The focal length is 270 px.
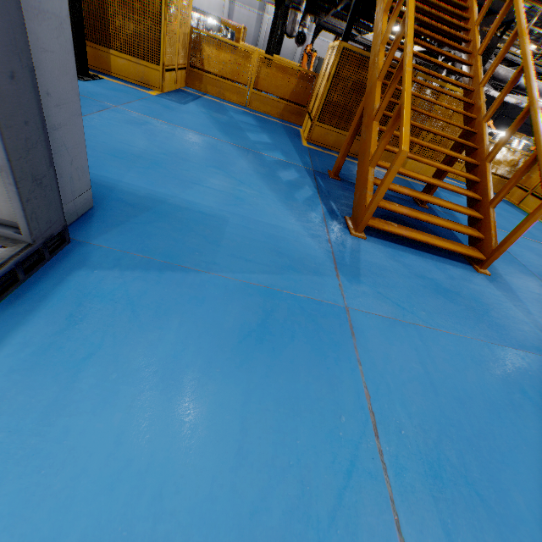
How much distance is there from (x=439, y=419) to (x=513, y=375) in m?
1.23

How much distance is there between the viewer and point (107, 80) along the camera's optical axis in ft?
21.1

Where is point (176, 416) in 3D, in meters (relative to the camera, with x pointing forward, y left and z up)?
(1.48, 0.51, -0.79)

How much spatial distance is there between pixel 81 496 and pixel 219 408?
677 mm

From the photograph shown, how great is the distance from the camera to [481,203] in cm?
446

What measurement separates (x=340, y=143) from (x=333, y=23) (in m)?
10.1

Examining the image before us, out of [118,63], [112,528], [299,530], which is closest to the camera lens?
[112,528]

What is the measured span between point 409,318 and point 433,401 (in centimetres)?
89

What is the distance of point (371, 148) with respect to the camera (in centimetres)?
410

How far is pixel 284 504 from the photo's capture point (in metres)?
1.32

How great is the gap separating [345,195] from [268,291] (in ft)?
11.2

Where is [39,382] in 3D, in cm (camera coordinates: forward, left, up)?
(141, 121, -58)

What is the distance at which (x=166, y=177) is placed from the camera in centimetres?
355

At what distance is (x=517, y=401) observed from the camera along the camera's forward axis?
7.54 feet

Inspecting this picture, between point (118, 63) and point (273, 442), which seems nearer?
point (273, 442)

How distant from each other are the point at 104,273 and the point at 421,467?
99.2 inches

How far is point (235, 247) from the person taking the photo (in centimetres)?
281

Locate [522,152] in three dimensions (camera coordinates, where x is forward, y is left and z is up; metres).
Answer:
(9.42, -8.73, 4.14)

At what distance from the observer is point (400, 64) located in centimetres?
384

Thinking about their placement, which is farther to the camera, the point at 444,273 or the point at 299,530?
the point at 444,273

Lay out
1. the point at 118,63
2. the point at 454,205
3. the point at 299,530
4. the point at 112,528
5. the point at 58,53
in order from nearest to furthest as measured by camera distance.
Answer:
the point at 112,528 → the point at 299,530 → the point at 58,53 → the point at 454,205 → the point at 118,63

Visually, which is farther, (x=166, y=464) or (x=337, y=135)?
(x=337, y=135)

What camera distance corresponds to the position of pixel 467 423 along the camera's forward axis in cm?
198
